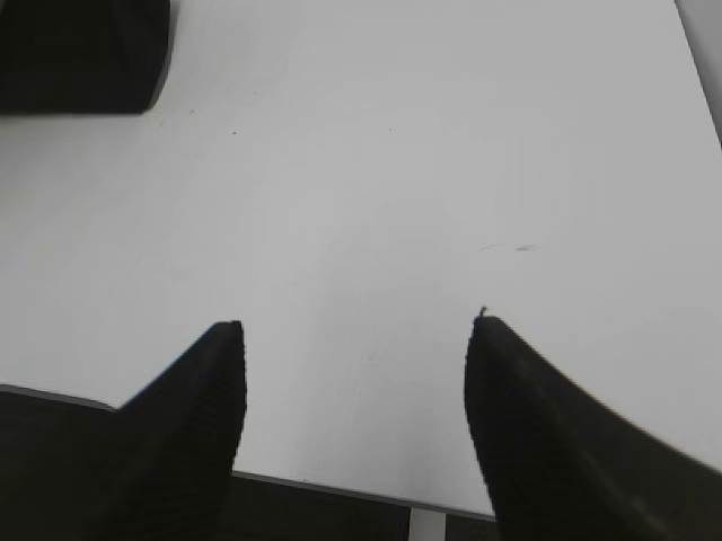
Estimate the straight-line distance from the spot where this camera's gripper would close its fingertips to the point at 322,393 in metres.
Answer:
0.196

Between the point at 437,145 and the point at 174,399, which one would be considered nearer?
the point at 174,399

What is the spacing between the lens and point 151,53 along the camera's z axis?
15.95 inches

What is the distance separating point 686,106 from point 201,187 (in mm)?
382

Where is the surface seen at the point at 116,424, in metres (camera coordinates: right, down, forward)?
(-0.035, 0.025, 0.078)

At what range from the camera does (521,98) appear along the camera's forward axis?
0.438 m

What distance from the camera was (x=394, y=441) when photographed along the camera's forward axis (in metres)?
0.298

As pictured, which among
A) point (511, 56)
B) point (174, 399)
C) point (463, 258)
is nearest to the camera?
point (174, 399)

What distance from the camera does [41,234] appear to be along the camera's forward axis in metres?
0.348

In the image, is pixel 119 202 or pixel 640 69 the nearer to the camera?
pixel 119 202

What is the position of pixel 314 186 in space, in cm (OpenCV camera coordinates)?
(-3.4, -4.4, 38.0)

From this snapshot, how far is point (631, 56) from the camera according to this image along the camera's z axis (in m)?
0.473

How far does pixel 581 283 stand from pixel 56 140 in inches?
14.49

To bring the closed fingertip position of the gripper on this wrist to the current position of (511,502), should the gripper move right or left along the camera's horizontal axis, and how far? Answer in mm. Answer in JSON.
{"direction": "right", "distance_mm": 26}

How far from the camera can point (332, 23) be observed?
46.9 cm

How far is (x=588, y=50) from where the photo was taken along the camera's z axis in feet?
1.553

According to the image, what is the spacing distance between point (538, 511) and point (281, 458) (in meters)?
0.228

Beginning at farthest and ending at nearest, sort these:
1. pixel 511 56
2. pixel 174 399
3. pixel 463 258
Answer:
pixel 511 56, pixel 463 258, pixel 174 399

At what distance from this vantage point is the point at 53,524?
0.181 feet

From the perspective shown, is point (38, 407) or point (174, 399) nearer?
point (174, 399)

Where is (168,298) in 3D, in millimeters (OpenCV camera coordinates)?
(-116, 29, 330)

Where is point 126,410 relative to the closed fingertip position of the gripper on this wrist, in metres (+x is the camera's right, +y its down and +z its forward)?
(-0.034, -0.002, -0.039)

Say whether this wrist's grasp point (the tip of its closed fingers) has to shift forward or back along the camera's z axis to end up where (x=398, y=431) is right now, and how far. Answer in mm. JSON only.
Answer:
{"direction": "forward", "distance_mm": 180}

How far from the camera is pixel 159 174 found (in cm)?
37.7

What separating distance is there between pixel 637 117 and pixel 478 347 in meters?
0.398

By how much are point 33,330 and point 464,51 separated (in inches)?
14.69

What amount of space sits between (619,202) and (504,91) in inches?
4.90
